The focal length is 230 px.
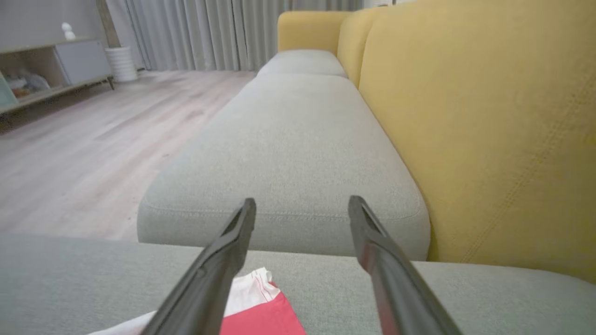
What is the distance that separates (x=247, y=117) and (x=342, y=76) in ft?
2.792

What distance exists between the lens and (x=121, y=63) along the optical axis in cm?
246.3

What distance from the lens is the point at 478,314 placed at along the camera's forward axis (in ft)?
0.731

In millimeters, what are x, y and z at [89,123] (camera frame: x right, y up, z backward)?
(-1514, 462, -1614)

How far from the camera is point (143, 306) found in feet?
0.714

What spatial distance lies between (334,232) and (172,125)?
1588 mm

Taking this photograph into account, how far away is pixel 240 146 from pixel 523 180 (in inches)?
19.10

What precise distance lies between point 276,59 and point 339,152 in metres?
1.452

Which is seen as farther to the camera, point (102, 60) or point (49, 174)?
point (102, 60)

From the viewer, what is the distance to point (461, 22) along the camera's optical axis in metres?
0.413

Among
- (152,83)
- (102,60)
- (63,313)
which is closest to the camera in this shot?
(63,313)

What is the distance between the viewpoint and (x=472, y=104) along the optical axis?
355 millimetres

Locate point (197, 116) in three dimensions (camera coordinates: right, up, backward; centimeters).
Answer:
(-75.6, 53.1, -171.1)

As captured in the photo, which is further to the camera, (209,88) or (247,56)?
(247,56)

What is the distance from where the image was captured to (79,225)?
0.825 meters

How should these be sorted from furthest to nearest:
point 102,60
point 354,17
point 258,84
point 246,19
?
point 246,19, point 102,60, point 354,17, point 258,84

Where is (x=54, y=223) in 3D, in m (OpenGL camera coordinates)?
(-0.923, -0.136, -0.834)

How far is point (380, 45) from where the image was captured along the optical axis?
2.918 feet

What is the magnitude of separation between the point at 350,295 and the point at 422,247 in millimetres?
243

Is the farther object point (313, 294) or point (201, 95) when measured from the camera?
point (201, 95)

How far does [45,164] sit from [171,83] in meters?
1.718

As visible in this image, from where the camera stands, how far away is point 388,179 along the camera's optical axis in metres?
0.453

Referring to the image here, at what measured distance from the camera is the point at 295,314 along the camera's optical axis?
0.215 metres
